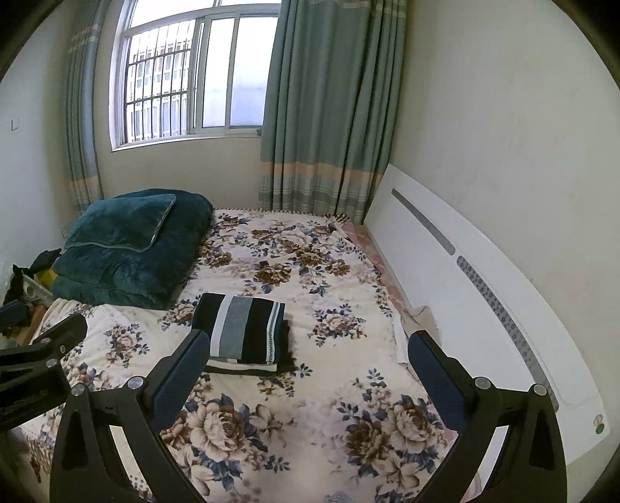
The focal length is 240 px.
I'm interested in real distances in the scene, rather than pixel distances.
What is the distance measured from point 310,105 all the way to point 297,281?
3.487ft

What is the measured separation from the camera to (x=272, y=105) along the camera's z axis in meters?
1.188

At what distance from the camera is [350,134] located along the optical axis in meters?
1.346

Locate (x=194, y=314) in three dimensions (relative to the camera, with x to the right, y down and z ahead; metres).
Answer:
(-0.345, 0.158, 0.644)

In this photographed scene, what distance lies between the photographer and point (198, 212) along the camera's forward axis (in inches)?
43.66

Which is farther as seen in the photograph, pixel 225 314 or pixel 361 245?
pixel 361 245

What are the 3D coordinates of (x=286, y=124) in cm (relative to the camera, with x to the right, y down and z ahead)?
(-14.1, -83.8, 127.3)

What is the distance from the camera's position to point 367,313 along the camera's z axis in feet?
2.974

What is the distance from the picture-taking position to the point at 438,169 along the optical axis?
36.98 inches

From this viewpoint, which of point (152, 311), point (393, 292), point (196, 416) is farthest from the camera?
point (393, 292)

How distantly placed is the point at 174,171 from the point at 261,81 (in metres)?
0.878

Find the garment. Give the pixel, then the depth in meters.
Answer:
[244, 329], 0.636 meters

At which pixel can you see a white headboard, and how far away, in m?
(465, 294), 0.699 m

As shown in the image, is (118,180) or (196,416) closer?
(196,416)

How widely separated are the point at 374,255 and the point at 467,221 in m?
0.605

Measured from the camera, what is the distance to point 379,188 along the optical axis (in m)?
1.504

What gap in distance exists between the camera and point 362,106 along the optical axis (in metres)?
1.211

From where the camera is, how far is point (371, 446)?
0.502 metres

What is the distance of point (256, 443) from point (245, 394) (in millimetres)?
155
